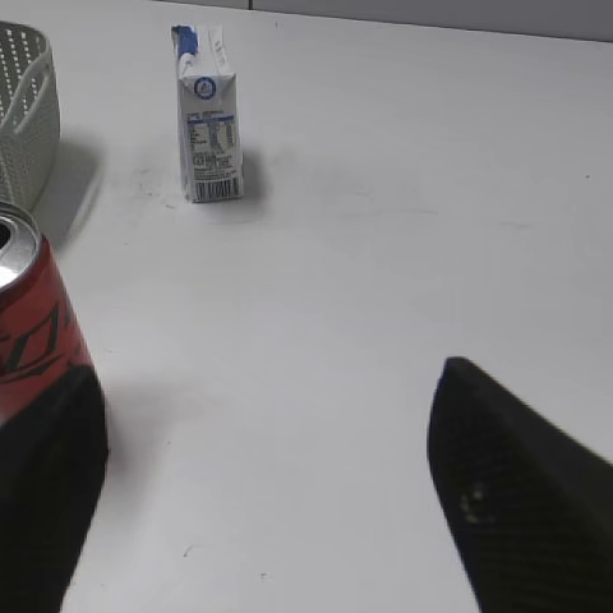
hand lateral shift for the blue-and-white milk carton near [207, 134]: 38 mm to the left.
